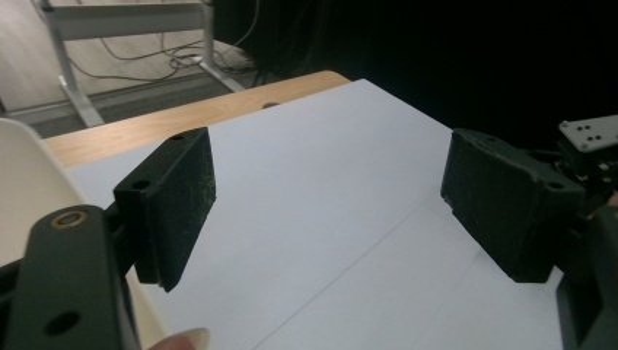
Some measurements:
### Guess how far the point at <289, 28> is from the lens. [inches] No need to be exact. Number only.
72

### Measure how much further back the point at <273, 145> is relative to the point at <114, 171>. [inches] No need to be exact. Number only.
4

### Give the 3D distance separating the point at <114, 171> and the point at <458, 86>. [inches] No need to be exact. Number only.
48

